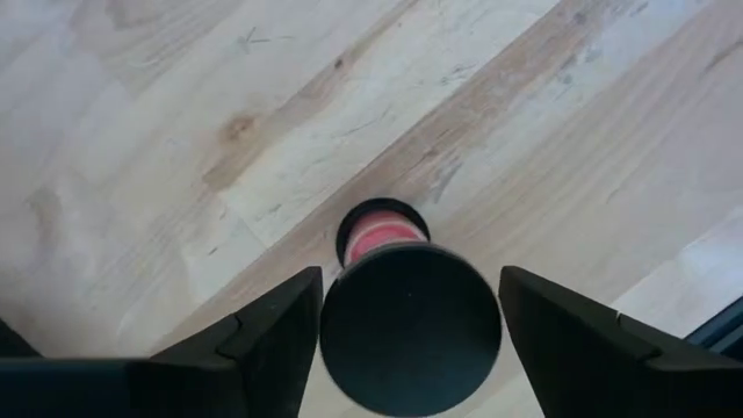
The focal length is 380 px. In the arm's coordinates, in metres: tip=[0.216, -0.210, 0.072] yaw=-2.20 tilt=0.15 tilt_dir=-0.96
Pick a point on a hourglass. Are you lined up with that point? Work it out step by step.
Hourglass: pixel (406, 314)
Spot straight below the gripper: (409, 278)
Gap right in the image ≈ -0.002 m
Gap up in the image ≈ -0.005 m
Image right, in the arm's axes = (cos(yaw), sin(yaw)) = (cos(-2.20), sin(-2.20)) = (-0.589, -0.808)
Image up, in the arm's axes = (-sin(yaw), cos(yaw)) = (0.808, -0.589)
Move = gap right × image right + gap up × image up = -0.002 × (-0.589, -0.808) + (-0.005) × (0.808, -0.589) = (-0.003, 0.005) m
Goal = tip + move = (0.216, -0.210) + (-0.003, 0.005) = (0.213, -0.205) m
Distance to move = √((-0.003)² + 0.005²) = 0.006 m
Lined up (within 0.02 m)? 0.006 < 0.02, so yes
